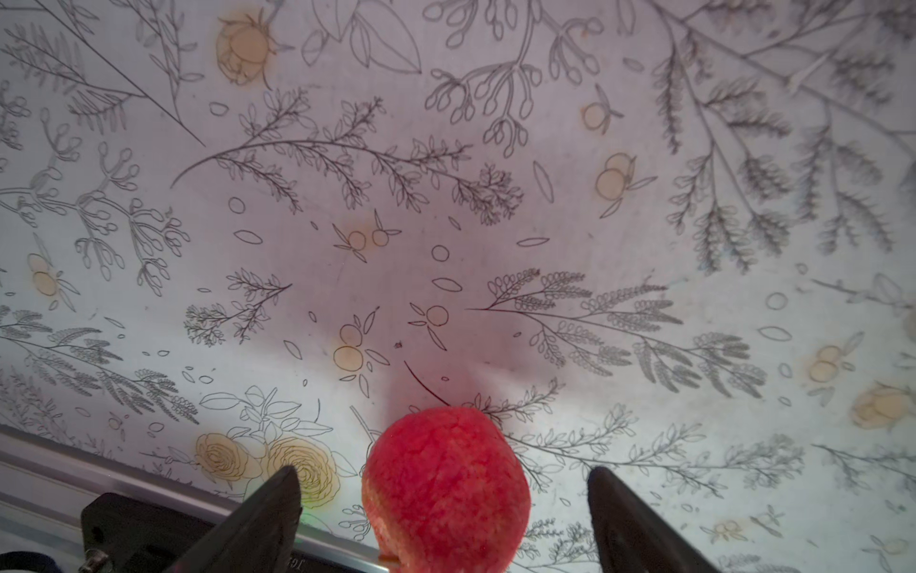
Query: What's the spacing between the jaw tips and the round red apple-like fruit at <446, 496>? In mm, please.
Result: 6mm.
